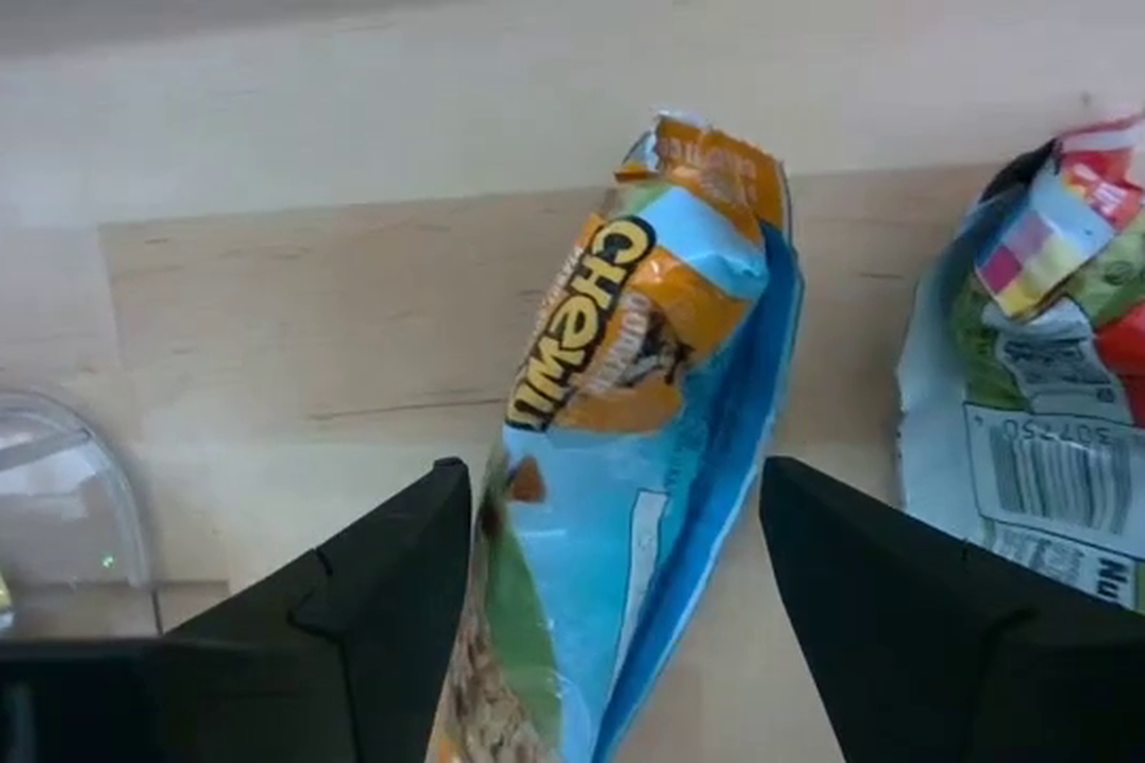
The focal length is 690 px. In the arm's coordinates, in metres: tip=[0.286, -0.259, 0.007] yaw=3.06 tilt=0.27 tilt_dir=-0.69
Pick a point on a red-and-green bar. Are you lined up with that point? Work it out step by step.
Red-and-green bar: at (1080, 363)
Where the gripper would land: (631, 495)
Error right in the image: about 0.056 m
Error up in the image: about 0.025 m
Image right, in the arm's axes = (cos(yaw), sin(yaw)) = (cos(3.06), sin(3.06)) = (-0.997, 0.082)
Image up, in the arm's axes = (-sin(yaw), cos(yaw)) = (-0.082, -0.997)
Move = error right * image right + error up * image up = 0.056 * (-0.997, 0.082) + 0.025 * (-0.082, -0.997) = (-0.058, -0.020) m
Target = tip + move = (0.286, -0.259) + (-0.058, -0.020) = (0.228, -0.279) m
Length of the move = sqrt((-0.058)^2 + (-0.020)^2) = 0.061 m
Lined up (within 0.02 m)? 0.061 >= 0.02, so no
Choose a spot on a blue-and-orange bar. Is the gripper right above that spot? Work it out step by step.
Blue-and-orange bar: at (632, 403)
Where the gripper would land: (631, 495)
Error right in the image: about 0.001 m
Error up in the image: about 0.017 m
Image right, in the arm's axes = (cos(yaw), sin(yaw)) = (cos(3.06), sin(3.06)) = (-0.997, 0.082)
Image up, in the arm's axes = (-sin(yaw), cos(yaw)) = (-0.082, -0.997)
Move = error right * image right + error up * image up = 0.001 * (-0.997, 0.082) + 0.017 * (-0.082, -0.997) = (-0.002, -0.017) m
Target = tip + move = (0.286, -0.259) + (-0.002, -0.017) = (0.284, -0.276) m
Length of the move = sqrt((-0.002)^2 + (-0.017)^2) = 0.017 m
Lined up (within 0.02 m)? 0.017 < 0.02, so yes
